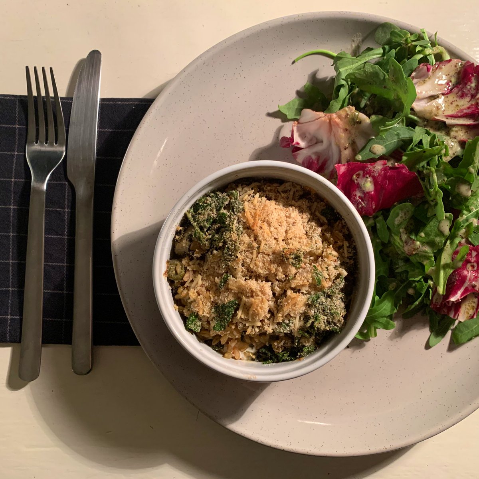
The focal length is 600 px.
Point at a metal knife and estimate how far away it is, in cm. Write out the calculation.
Pixel: (83, 203)
Endpoints: (81, 373), (90, 52)
Size in the image = √((90 - 81)² + (373 - 52)²) = 321 px
Actual size ≈ 21.5 cm
Distance from the camera = focal length × actual size / size in the image = 600 × 21.5 / 321 = 40.2 cm
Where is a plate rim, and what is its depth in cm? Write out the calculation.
Pixel: (123, 168)
Endpoints: (247, 27), (304, 453)
Size in the image = √((304 - 247)² + (453 - 27)²) = 430 px
Actual size ≈ 26.9 cm
Distance from the camera = focal length × actual size / size in the image = 600 × 26.9 / 430 = 37.5 cm
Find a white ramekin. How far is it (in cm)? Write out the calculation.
Pixel: (356, 301)
Endpoints: (216, 369), (317, 174)
Size in the image = √((317 - 216)² + (369 - 174)²) = 220 px
Actual size ≈ 12.0 cm
Distance from the camera = focal length × actual size / size in the image = 600 × 12.0 / 220 = 32.7 cm
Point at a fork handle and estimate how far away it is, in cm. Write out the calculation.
Pixel: (34, 287)
Endpoints: (29, 380), (38, 183)
Size in the image = √((38 - 29)² + (380 - 183)²) = 197 px
Actual size ≈ 13.2 cm
Distance from the camera = focal length × actual size / size in the image = 600 × 13.2 / 197 = 40.2 cm
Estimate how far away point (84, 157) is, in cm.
40.3
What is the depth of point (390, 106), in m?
0.377
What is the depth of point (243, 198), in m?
0.333
